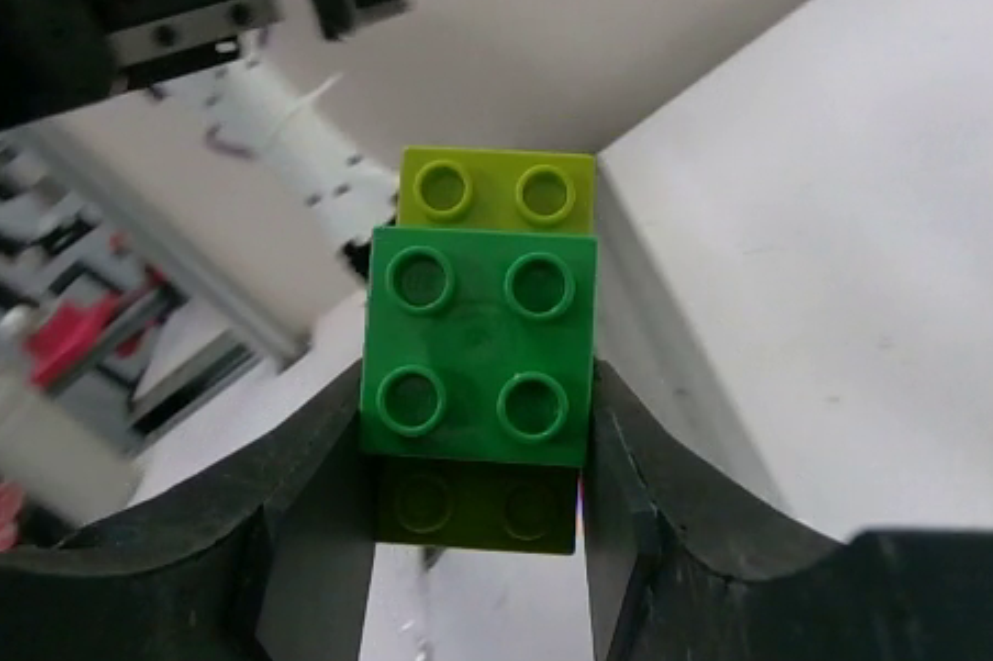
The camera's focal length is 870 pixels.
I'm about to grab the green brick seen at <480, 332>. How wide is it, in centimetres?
3.2 centimetres
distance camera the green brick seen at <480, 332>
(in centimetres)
12.1 centimetres
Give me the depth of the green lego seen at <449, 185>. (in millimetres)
138 millimetres
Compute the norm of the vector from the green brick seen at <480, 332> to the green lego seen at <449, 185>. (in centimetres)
2.8 centimetres
